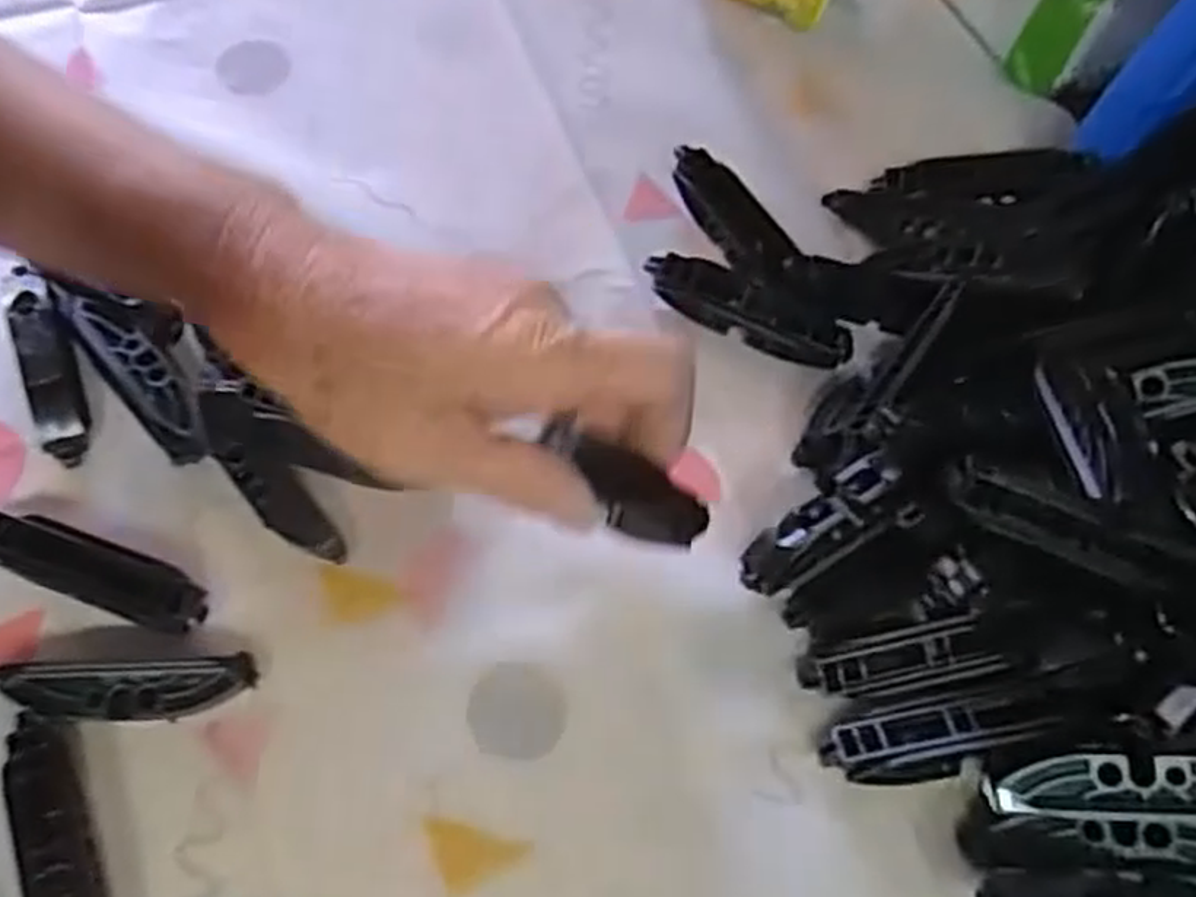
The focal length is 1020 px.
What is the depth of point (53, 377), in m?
0.361
